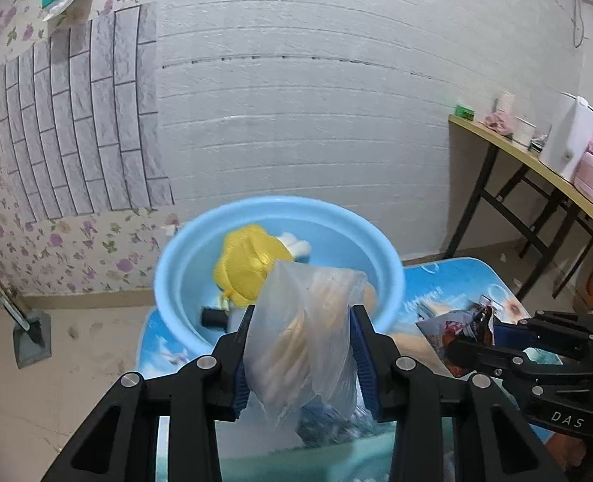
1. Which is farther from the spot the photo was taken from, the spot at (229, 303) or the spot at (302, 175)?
spot at (302, 175)
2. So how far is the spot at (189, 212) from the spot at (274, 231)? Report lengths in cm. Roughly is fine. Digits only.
48
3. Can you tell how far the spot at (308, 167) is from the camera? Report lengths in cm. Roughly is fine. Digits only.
73
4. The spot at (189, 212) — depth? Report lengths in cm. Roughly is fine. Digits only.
73
